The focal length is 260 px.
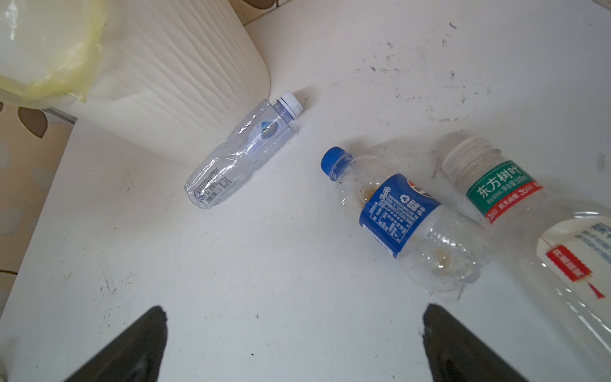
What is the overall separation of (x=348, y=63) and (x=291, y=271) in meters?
0.268

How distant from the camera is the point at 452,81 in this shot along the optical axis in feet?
0.949

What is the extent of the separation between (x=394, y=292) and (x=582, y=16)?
0.311m

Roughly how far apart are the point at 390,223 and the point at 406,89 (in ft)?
0.582

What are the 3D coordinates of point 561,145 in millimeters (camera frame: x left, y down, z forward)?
(-220, -37, 232)

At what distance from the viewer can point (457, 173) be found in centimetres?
22.2

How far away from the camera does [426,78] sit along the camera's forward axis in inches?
11.92

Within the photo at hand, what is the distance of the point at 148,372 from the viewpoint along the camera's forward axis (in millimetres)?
87

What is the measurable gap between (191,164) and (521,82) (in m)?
0.407

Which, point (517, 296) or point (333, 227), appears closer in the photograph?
point (517, 296)

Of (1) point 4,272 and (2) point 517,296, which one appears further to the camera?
(1) point 4,272

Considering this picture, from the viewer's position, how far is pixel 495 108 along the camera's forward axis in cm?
26.3

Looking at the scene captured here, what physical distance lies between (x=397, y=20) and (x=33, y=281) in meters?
0.783

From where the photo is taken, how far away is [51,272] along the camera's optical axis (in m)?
0.482

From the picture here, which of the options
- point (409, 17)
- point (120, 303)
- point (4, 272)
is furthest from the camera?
point (4, 272)

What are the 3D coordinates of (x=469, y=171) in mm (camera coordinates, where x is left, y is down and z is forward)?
(-130, -15, 212)

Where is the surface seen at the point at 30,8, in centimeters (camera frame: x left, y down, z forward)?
(18.8, -11.6, 16.0)

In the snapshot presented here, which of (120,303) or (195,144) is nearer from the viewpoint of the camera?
(195,144)

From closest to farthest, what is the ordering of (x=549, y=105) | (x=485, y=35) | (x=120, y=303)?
(x=549, y=105)
(x=485, y=35)
(x=120, y=303)

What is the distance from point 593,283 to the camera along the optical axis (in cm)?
15.3

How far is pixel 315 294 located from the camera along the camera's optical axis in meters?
0.275

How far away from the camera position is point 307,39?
40.7 centimetres

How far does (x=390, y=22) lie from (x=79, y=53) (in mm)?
358
